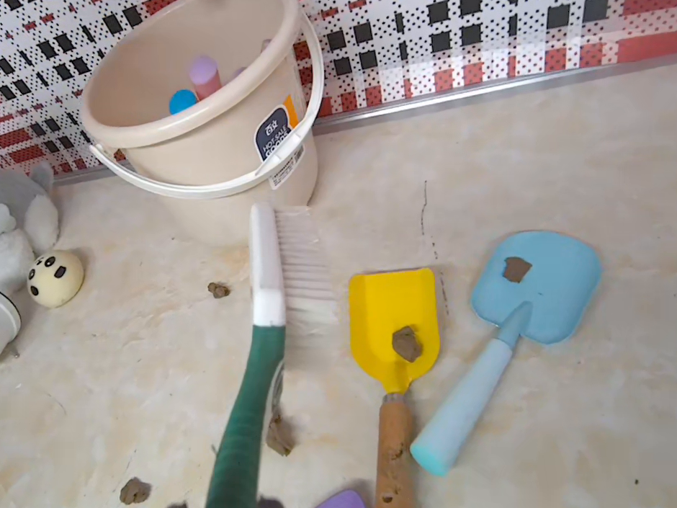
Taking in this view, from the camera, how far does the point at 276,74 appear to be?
0.40 m

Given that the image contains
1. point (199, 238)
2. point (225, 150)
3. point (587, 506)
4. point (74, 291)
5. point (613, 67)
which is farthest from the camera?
point (613, 67)

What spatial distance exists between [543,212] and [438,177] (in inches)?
3.79

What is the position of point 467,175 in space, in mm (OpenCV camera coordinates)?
(114, -70, 510)

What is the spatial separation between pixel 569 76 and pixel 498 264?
0.823 feet

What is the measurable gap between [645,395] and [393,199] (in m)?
0.24

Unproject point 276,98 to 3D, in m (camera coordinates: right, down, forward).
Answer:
(-0.055, -0.122, 0.409)

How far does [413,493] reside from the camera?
1.088 feet

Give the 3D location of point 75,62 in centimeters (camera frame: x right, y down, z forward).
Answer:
(-35.6, -24.6, 59.9)

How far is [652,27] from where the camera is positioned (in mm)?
566

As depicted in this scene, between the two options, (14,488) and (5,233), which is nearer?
(14,488)

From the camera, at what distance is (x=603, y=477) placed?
338mm

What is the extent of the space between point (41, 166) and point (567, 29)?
0.68 m

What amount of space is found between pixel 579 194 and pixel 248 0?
33.6 cm

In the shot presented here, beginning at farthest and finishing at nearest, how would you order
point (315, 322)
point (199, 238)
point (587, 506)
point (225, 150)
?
point (199, 238)
point (225, 150)
point (587, 506)
point (315, 322)

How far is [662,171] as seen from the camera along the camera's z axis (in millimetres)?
467

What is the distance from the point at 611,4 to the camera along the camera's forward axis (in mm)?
557

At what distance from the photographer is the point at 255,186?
0.43 metres

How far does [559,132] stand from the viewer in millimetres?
517

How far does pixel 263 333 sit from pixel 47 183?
2.153ft

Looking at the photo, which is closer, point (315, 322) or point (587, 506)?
point (315, 322)

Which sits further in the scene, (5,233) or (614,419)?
(5,233)

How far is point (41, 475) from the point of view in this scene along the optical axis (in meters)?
0.40
